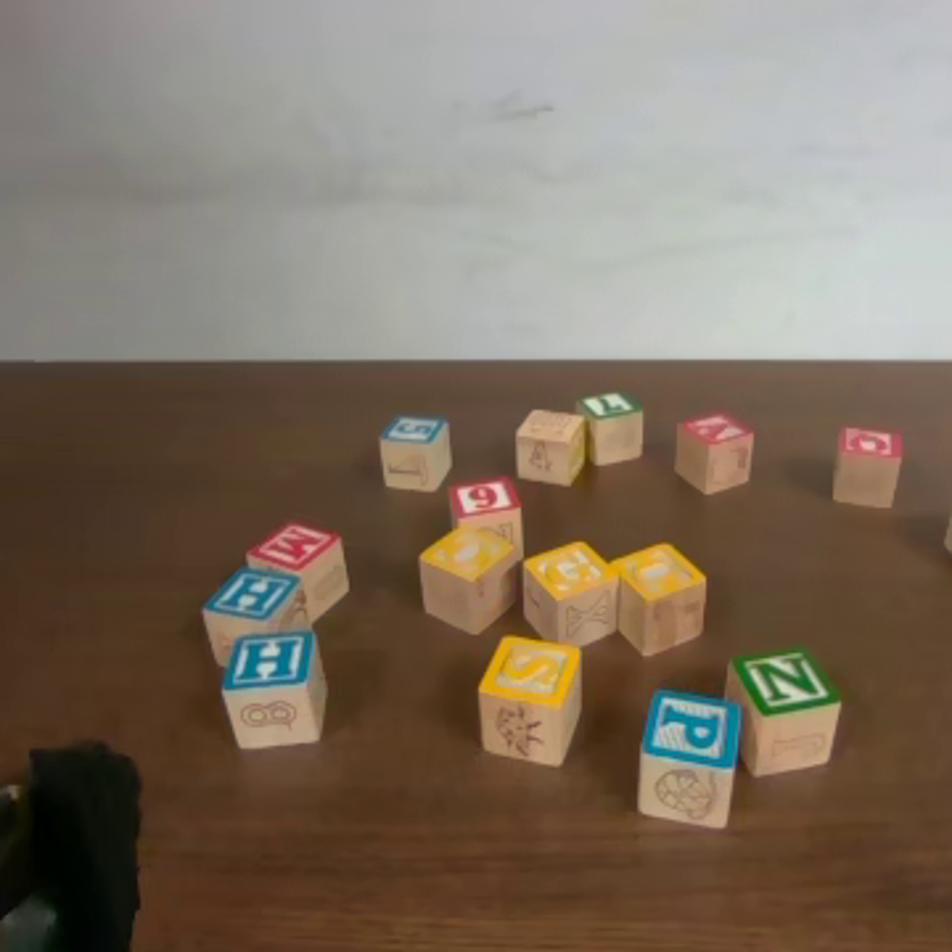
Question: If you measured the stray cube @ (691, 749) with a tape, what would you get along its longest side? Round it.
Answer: 4cm

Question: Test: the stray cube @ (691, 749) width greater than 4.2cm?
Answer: no

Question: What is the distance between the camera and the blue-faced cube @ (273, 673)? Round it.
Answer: 31cm

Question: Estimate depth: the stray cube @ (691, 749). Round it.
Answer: 28cm

